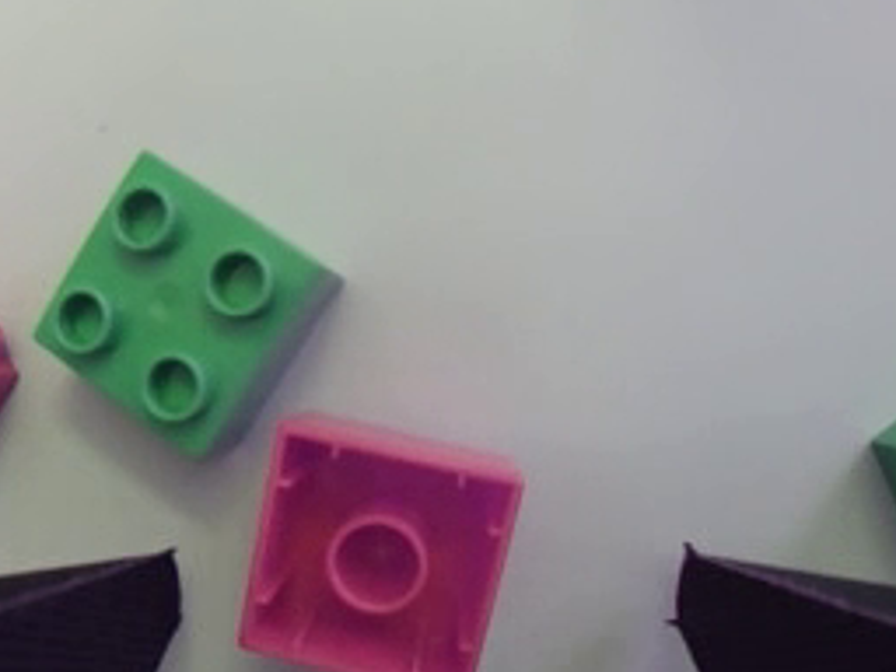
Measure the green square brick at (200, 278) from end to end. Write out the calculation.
Real span ~ 3.1 cm
Edge pixels: (120, 401), (244, 211)
Apparent span = sqrt((244 - 120)**2 + (401 - 211)**2) = 227 px
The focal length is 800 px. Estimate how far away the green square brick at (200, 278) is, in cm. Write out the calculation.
Depth = focal length * real span / apparent span = 800 * 3.1 / 227 = 10.9 cm
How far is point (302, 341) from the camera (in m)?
0.12
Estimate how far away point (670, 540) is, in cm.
11.9
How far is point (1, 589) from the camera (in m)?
0.07
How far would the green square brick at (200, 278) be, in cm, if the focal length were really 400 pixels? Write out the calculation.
Depth = focal length * real span / apparent span = 400 * 3.1 / 227 = 5.5 cm
